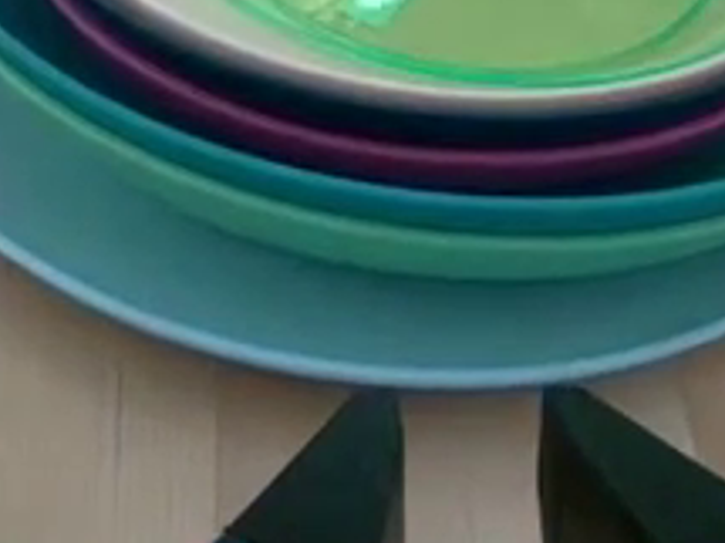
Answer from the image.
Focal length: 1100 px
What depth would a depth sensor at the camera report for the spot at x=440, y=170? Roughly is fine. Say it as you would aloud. Nineteen centimetres
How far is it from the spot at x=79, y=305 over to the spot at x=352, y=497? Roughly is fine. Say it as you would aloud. Fifteen centimetres
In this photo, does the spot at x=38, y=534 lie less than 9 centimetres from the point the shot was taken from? No
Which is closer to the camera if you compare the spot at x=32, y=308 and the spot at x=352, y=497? The spot at x=352, y=497
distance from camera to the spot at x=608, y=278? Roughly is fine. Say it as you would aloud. Twenty-one centimetres
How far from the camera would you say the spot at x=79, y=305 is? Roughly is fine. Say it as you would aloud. Twenty-two centimetres
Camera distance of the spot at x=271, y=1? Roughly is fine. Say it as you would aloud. Twenty-two centimetres
